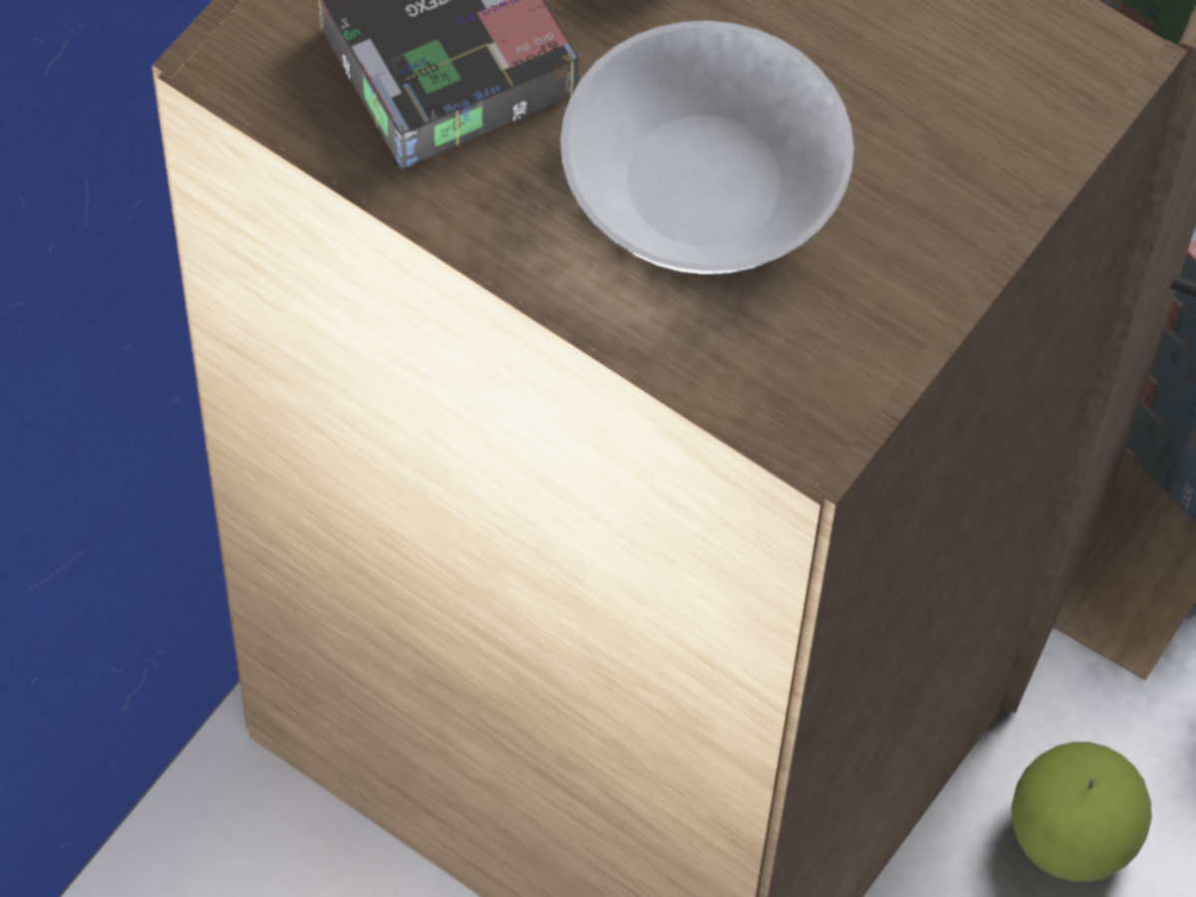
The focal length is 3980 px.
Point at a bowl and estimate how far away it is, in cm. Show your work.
Pixel: (707, 147)
Edges: (561, 147), (852, 147)
Apparent size = 852 − 561 = 291 px
Physical size ≈ 11.6 cm
Distance = focal length × physical size / apparent size = 3980 × 11.6 / 291 = 158.7 cm
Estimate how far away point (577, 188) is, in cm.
157.5
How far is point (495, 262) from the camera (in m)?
1.596
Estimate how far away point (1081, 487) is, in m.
2.007
